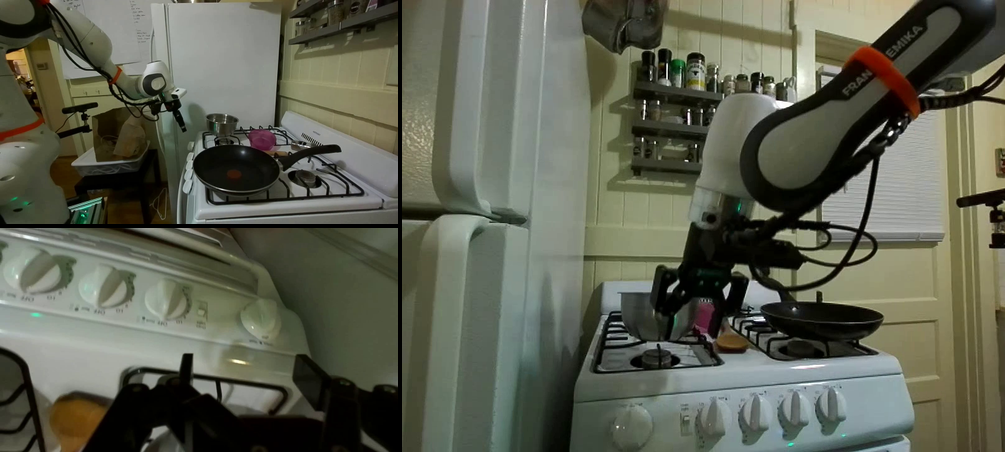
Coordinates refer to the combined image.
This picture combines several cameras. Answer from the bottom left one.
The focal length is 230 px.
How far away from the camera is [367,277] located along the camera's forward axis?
335 mm

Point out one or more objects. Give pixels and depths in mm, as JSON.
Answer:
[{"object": "switch", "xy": [202, 312], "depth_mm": 297}]

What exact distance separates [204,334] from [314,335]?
23.9cm

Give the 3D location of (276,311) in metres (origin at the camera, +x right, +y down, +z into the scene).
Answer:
(0.100, -0.039, 0.299)

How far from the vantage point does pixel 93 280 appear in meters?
0.240

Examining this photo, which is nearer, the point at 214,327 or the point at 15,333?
the point at 15,333

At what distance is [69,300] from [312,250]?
434mm

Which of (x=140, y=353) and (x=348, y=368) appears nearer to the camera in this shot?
(x=140, y=353)

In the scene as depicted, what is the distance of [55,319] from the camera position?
0.236 metres

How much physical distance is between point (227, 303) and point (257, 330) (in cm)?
6.1

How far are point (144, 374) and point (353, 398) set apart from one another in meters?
0.217

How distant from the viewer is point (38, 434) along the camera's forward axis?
313 mm

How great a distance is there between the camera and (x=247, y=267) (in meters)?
0.356

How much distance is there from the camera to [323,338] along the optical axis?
0.392m

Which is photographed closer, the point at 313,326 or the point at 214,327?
the point at 214,327

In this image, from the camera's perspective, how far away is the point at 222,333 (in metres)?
0.291

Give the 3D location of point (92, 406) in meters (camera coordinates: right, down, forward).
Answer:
(-0.133, 0.081, 0.282)

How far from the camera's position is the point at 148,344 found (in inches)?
10.02
